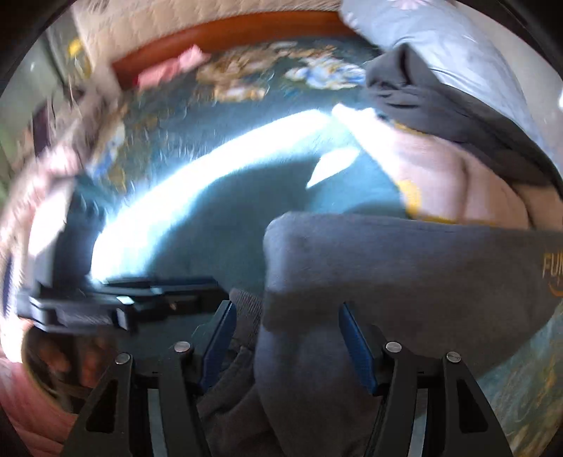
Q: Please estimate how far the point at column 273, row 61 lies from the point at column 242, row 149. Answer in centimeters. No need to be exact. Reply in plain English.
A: The actual distance between the point at column 273, row 61 and the point at column 242, row 149 is close to 42 cm.
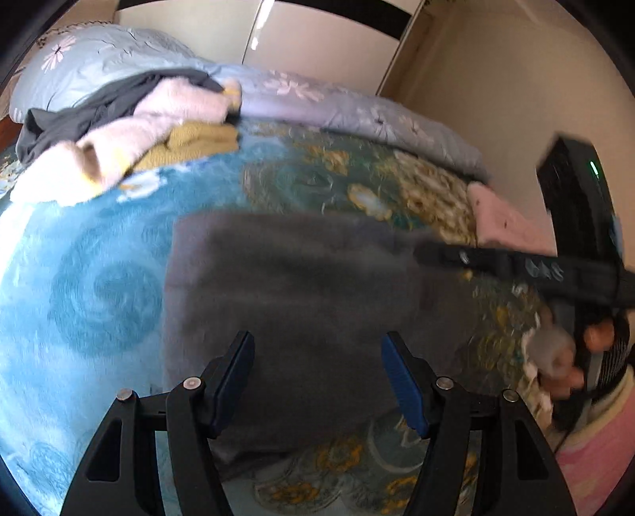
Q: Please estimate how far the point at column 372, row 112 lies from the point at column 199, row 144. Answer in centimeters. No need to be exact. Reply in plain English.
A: The actual distance between the point at column 372, row 112 and the point at column 199, row 144 is close to 57 cm.
